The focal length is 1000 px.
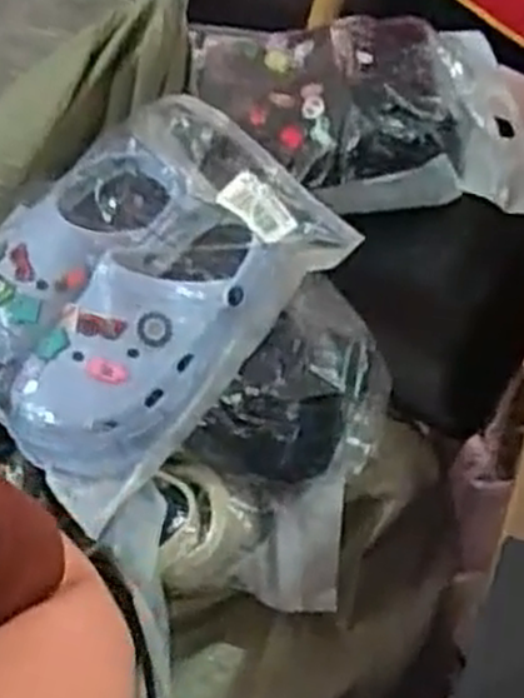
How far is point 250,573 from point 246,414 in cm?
14.2

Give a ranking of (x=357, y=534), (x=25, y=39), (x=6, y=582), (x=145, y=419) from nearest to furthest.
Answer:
(x=6, y=582)
(x=145, y=419)
(x=357, y=534)
(x=25, y=39)

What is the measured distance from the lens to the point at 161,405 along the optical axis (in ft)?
2.344

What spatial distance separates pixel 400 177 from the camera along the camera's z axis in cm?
102.0

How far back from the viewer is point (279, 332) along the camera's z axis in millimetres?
827

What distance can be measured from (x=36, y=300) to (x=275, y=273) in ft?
0.592

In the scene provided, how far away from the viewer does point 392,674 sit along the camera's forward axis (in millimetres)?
877

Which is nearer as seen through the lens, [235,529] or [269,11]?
[235,529]

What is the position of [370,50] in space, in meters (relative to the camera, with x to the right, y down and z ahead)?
(0.107, -0.301, 1.044)

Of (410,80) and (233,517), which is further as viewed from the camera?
(410,80)

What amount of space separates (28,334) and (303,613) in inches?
13.06

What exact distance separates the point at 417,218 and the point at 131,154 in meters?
0.375

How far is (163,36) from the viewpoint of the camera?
82.9 cm

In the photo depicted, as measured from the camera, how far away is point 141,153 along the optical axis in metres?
0.783

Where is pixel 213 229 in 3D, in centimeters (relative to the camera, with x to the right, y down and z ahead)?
(-3.8, -9.0, 76.3)

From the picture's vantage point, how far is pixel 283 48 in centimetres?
107.1

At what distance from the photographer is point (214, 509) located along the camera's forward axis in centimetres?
80.9

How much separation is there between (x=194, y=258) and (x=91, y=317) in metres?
0.089

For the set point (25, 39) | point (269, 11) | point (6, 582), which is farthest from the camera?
point (25, 39)

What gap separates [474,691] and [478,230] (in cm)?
68.8

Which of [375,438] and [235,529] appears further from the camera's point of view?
[375,438]

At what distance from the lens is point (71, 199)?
0.763 m

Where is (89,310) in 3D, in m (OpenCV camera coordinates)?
(-0.126, -0.027, 0.717)
